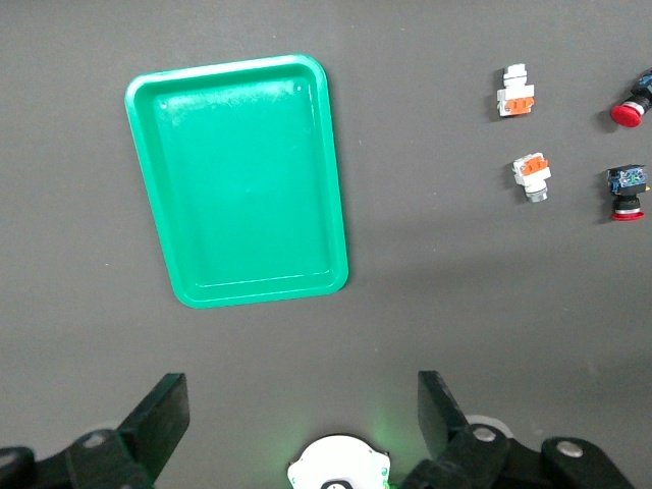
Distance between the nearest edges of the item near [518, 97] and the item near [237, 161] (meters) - 0.225 meters
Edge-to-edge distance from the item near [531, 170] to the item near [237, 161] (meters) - 0.246 meters
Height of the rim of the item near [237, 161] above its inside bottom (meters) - 0.028 meters
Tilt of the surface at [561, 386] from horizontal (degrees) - 0°
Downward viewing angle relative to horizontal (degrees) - 73°
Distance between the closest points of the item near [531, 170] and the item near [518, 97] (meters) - 0.057 meters
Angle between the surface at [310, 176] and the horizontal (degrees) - 1°
